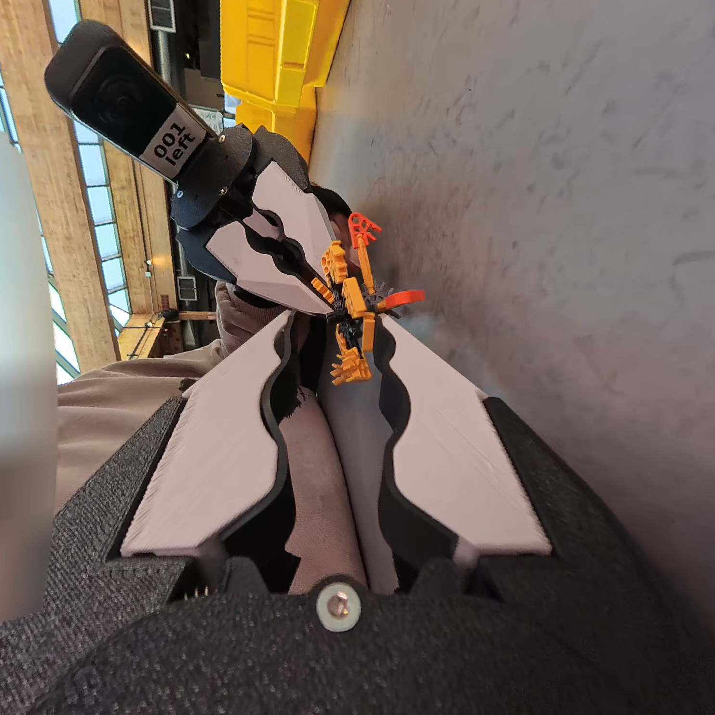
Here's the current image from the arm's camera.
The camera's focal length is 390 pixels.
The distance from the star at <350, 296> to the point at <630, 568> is 10.4 cm.
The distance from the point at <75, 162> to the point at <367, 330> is 566.2 cm.
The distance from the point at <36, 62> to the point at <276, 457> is 571.6 cm.
